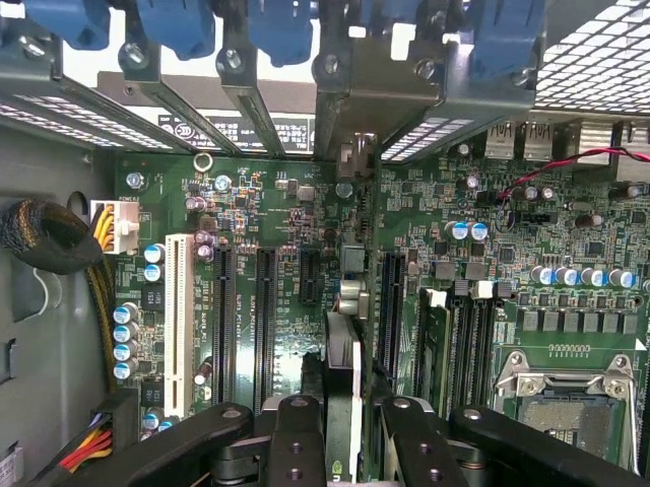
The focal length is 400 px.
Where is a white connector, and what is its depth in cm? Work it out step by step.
Location: (125, 227)
Endpoints: (114, 201), (114, 254)
Apparent size = 254 − 201 = 53 px
True size ≈ 2.3 cm
Distance from the camera = focal length × true size ÷ apparent size = 400 × 2.3 ÷ 53 = 17.4 cm
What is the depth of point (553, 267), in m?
0.202
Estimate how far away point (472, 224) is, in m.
0.193
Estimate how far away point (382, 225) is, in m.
0.197
